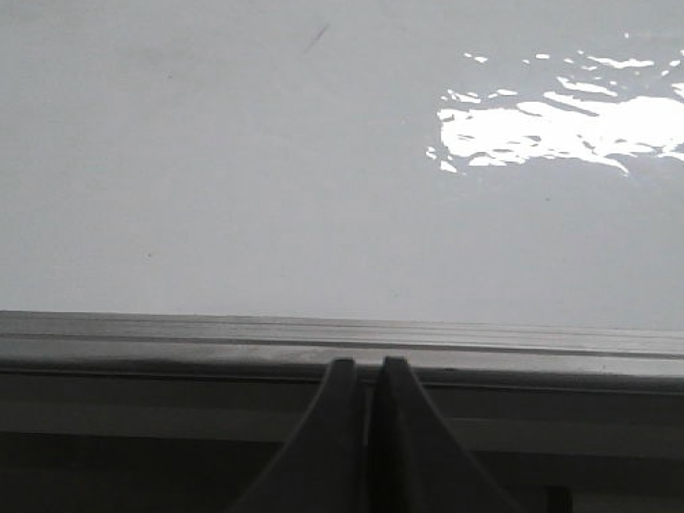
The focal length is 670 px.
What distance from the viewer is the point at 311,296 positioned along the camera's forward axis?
266 mm

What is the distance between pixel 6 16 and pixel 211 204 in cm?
14.0

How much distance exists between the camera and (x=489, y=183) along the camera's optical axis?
271 mm

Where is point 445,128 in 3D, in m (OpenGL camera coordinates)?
(0.044, 0.054, -0.279)

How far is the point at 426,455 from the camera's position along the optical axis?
0.083 m

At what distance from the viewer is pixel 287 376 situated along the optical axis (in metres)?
0.255

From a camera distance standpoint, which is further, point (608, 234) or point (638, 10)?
point (638, 10)

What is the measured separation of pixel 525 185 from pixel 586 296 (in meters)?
0.050

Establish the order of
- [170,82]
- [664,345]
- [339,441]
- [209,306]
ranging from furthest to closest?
1. [170,82]
2. [209,306]
3. [664,345]
4. [339,441]

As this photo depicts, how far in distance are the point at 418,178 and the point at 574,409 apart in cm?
10.9

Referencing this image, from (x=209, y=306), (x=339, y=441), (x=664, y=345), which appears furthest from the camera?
(x=209, y=306)

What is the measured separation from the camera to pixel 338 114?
28.6 cm

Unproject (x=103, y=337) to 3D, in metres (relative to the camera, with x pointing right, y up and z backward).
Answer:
(-0.090, -0.030, -0.261)

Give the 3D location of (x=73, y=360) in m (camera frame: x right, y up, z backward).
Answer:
(-0.100, -0.038, -0.259)

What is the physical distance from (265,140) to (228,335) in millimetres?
86

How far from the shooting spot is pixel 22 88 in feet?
0.999

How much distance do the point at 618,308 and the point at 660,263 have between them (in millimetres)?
25

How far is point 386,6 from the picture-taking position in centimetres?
29.7

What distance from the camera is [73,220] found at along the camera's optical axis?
0.285 metres

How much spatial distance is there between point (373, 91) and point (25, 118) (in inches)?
6.08

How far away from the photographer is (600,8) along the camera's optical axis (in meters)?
0.286

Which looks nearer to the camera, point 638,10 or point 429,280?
point 429,280

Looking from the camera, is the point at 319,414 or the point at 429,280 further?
the point at 429,280
